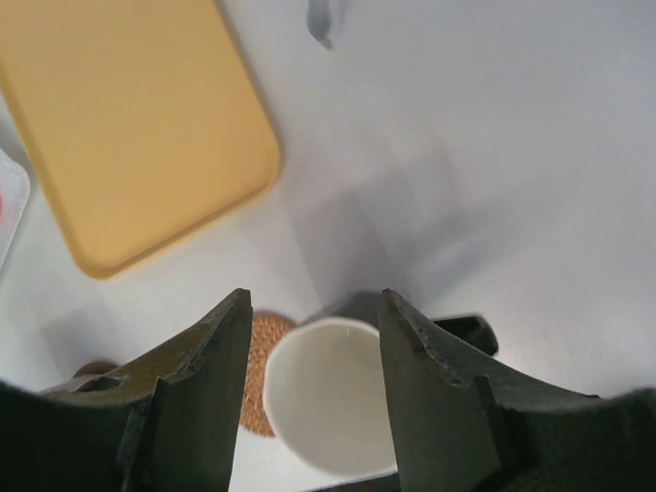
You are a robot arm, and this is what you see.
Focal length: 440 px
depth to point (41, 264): 0.411 metres
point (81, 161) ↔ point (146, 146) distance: 0.071 metres
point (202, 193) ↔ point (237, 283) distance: 0.076 metres
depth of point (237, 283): 0.349 metres
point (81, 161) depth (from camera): 0.379 metres
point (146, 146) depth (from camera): 0.357 metres
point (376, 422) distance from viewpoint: 0.241 metres
